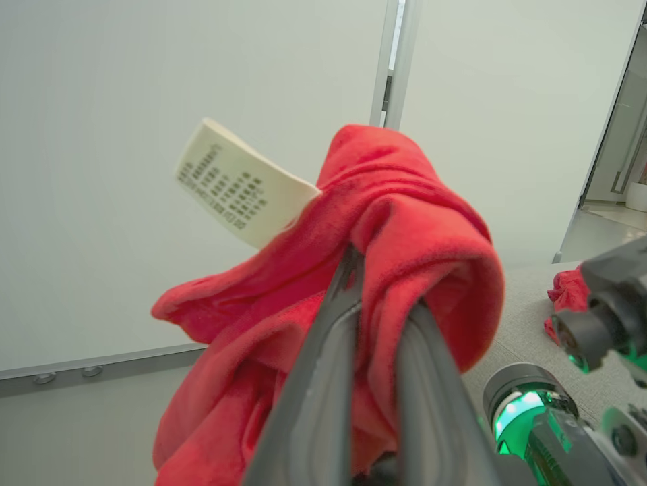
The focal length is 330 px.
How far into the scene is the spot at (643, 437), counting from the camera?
~8.0 centimeters
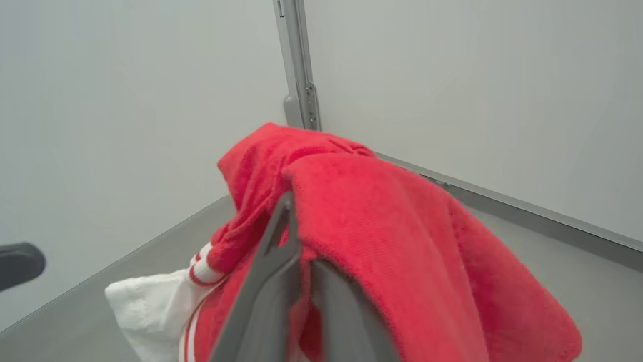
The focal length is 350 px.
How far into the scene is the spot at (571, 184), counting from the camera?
~68.3 centimeters
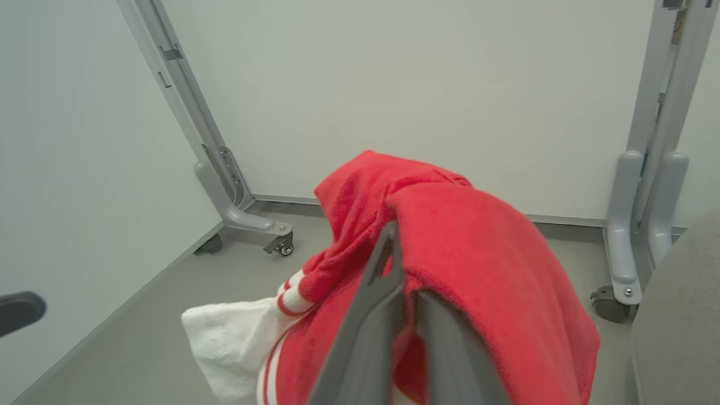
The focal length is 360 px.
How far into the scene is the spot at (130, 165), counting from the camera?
~80.8 centimeters
